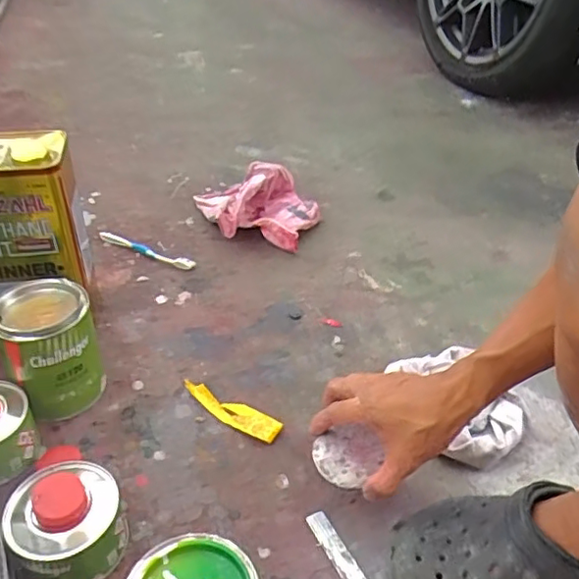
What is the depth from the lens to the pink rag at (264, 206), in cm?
105.8
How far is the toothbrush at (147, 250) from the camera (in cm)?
98.9
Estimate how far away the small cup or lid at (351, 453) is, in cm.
61.4
